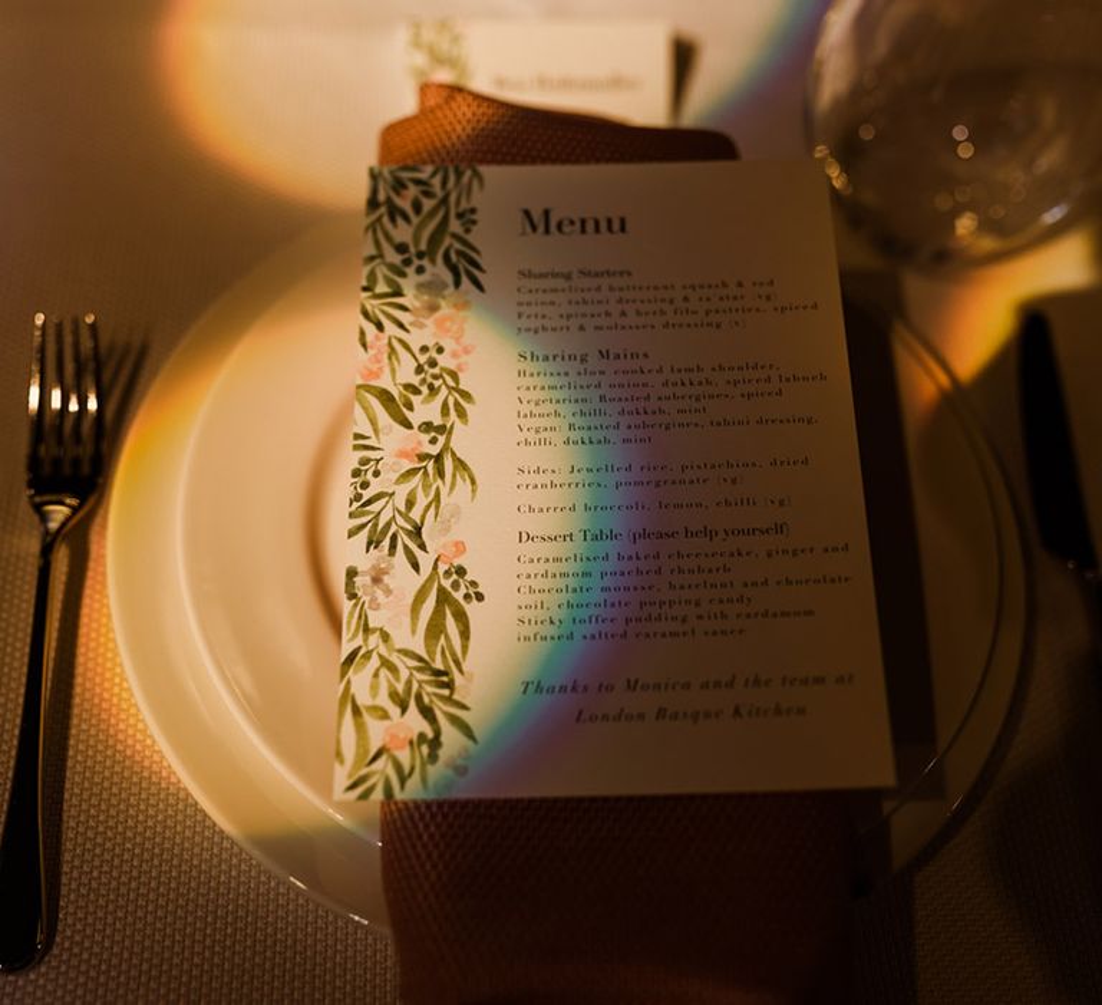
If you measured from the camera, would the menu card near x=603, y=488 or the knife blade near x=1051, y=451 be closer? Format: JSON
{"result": "menu card"}

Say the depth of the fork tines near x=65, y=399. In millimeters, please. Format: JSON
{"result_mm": 414}

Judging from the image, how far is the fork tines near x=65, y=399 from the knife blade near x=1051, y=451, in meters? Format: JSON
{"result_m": 0.329}

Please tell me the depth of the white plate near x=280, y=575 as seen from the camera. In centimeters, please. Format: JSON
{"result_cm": 37.7}

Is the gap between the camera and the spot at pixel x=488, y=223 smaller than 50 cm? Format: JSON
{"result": true}

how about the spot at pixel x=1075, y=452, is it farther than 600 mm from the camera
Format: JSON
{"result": false}

